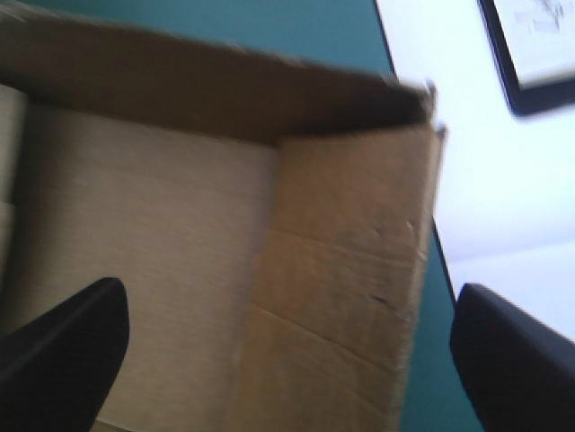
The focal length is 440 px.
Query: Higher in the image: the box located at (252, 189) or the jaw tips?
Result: the box located at (252, 189)
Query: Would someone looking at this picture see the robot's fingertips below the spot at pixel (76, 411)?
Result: no
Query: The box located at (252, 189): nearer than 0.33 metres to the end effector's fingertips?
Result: yes
